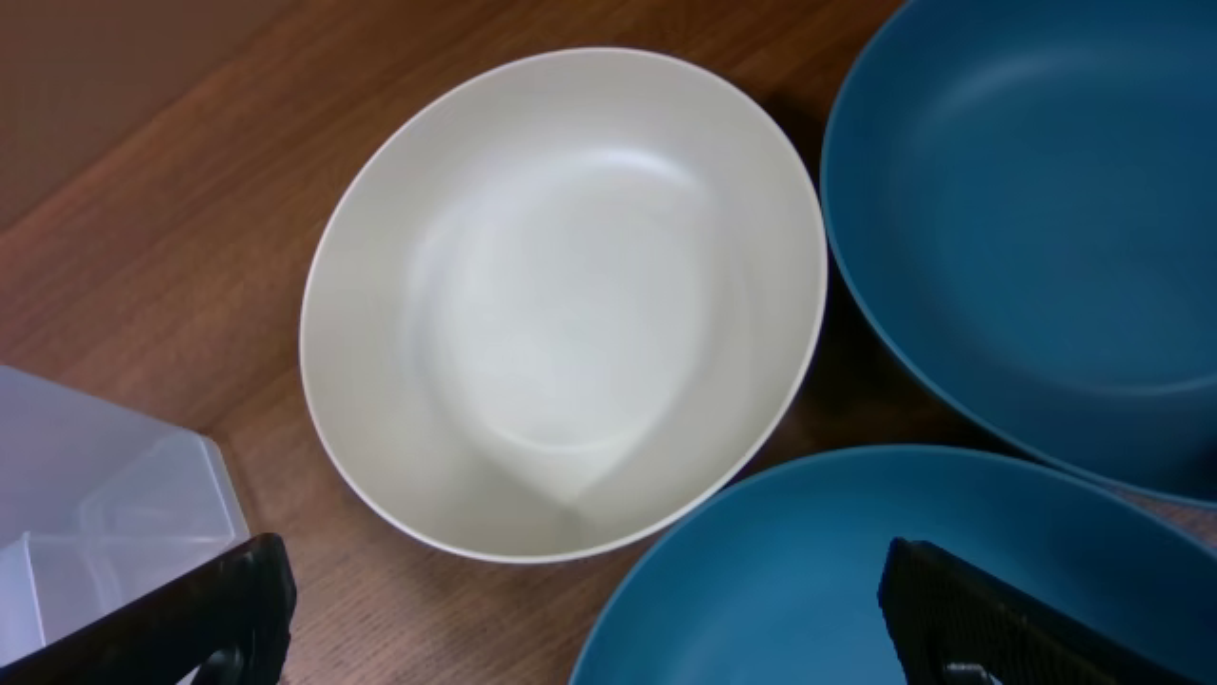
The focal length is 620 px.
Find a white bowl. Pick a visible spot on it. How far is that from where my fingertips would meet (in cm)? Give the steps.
Where the fingertips would meet: pixel (601, 567), depth ~ 9.5 cm
White bowl: pixel (567, 278), depth ~ 27.7 cm
Ahead = object depth - fingertip depth = 27.7 - 9.5 = 18.2 cm
Right of the fingertips ~ -1.6 cm
Down from the fingertips ~ -6.2 cm
Total distance = sqrt(ahead**2 + right**2 + down**2) = sqrt(18.2**2 + (-1.6)**2 + (-6.2)**2) = 19.3 cm
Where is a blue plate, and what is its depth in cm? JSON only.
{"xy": [742, 607], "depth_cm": 20.6}
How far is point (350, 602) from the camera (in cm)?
25.5
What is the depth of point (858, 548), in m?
0.204
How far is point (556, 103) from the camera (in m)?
0.277
